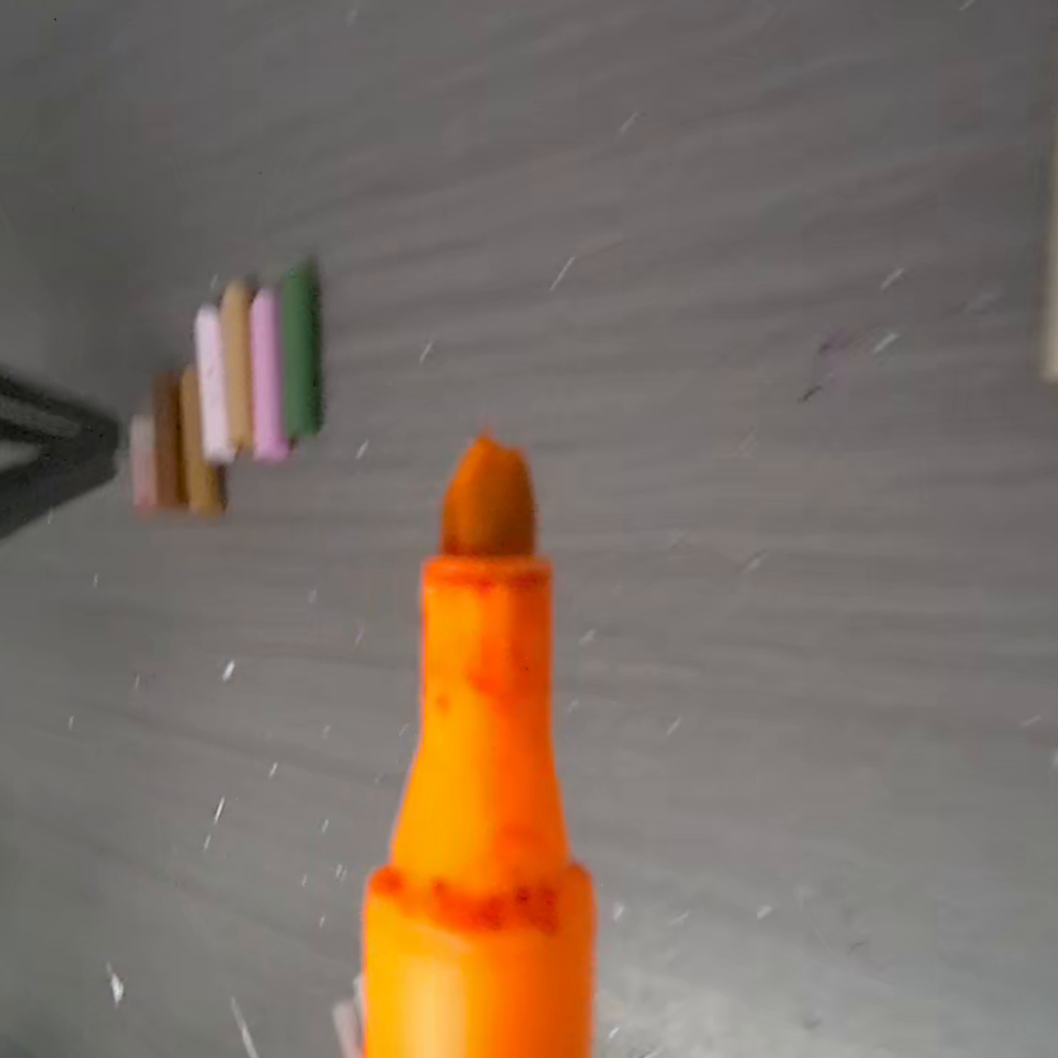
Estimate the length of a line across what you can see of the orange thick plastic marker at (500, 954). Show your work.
Physical size ≈ 1.4 cm
Opposite edges: (365, 953), (593, 956)
Apparent size = √((593 − 365)² + (956 − 953)²) = 228 px
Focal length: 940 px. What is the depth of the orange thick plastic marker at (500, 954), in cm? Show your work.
Distance = focal length × physical size / apparent size = 940 × 1.4 / 228 = 5.8 cm
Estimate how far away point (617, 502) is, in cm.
27.8
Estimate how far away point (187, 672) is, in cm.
42.3
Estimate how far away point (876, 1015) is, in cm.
23.4
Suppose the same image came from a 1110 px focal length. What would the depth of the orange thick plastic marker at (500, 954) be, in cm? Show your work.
Distance = focal length × physical size / apparent size = 1110 × 1.4 / 228 = 6.8 cm
